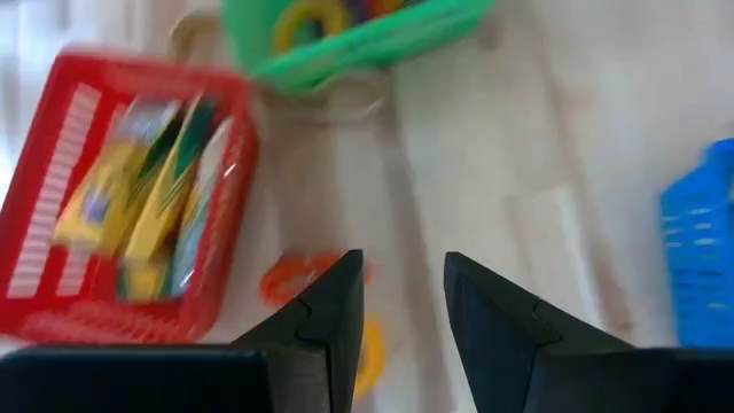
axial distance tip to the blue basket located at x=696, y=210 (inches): 2.5
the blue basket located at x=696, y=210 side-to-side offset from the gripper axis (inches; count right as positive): 5.6
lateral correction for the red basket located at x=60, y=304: left
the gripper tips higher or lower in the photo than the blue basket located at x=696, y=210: lower
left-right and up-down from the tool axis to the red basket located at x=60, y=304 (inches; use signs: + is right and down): [-7.6, 2.8]
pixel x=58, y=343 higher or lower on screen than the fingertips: lower
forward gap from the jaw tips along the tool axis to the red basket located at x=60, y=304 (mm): 87
